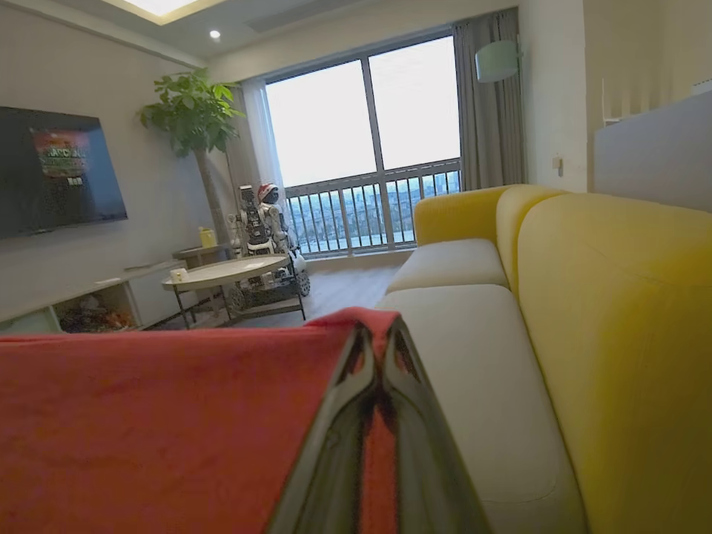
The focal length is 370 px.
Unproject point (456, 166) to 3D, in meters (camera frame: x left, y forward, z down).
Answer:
(-1.007, 3.691, -1.000)

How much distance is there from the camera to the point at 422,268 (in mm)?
1893

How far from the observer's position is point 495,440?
58.7 centimetres

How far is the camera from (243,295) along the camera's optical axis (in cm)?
303.0

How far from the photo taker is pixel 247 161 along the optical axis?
4.076 m

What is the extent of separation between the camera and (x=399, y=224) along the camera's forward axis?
4037 mm

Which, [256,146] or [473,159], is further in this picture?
[256,146]

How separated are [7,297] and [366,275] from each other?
8.409 ft

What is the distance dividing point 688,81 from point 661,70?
0.170 meters

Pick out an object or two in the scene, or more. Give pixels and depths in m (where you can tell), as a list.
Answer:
- round coffee table (226,273): 2.230 m
- seat cushions (486,386): 0.747 m
- garment (122,431)

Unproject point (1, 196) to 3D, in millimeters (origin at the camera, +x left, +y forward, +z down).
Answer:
(1975, 2094, -395)

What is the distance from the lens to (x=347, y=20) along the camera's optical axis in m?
3.491

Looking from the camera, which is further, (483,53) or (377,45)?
(377,45)

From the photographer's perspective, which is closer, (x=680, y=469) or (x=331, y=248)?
(x=680, y=469)

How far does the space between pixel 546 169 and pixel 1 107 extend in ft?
10.662

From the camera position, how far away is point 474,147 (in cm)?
342.6

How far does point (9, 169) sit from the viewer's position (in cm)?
214.4

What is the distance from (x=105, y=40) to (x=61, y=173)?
3.962ft
